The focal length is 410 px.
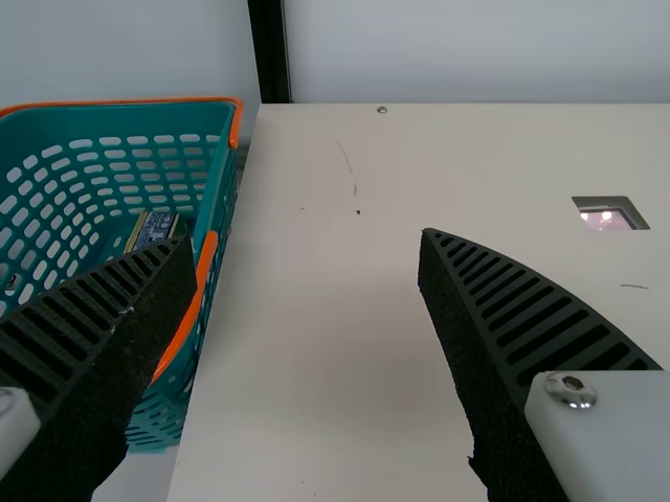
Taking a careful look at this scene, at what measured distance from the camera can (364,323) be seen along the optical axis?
337mm

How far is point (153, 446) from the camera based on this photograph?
34.6 cm

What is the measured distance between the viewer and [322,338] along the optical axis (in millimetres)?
328

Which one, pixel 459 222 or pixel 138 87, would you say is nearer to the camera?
pixel 459 222

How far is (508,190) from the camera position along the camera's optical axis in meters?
0.448

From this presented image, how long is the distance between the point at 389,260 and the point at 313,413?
15.7cm

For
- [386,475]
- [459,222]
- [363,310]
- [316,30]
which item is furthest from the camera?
[316,30]

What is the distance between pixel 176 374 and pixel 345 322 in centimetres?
13.5

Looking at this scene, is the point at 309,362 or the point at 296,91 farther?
the point at 296,91

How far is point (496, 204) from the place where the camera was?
1.426 ft

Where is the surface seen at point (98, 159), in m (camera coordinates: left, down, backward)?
(0.277, -0.099, -0.474)

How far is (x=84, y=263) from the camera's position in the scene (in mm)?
491

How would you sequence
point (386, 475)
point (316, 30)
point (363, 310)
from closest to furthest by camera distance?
point (386, 475) → point (363, 310) → point (316, 30)

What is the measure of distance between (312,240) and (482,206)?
0.184 metres

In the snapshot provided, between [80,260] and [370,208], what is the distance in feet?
1.152

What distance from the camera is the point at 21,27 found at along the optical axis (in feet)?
1.718

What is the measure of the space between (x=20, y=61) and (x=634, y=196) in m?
0.792

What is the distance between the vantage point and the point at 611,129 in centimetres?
52.1

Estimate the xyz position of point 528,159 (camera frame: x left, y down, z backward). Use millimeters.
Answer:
(-230, -101, -483)

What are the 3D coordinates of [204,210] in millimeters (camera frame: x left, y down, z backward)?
(102, -26, -318)

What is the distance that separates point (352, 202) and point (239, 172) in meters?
0.152

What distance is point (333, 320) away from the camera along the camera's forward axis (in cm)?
33.9
